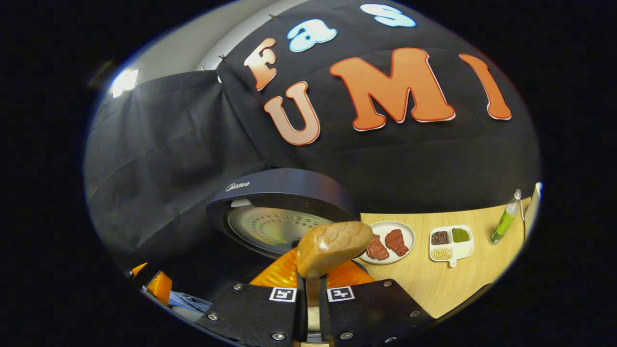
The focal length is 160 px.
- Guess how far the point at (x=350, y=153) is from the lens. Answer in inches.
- Somewhere near 22.6 inches.
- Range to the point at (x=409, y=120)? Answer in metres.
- That's 0.386 metres.
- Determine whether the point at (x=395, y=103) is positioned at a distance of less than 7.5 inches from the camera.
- No.
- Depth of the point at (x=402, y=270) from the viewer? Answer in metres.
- I'd say 0.300 metres.
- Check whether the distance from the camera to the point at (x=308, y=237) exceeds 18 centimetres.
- No.
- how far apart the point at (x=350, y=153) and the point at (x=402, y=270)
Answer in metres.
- Around 0.499 metres, point to point.
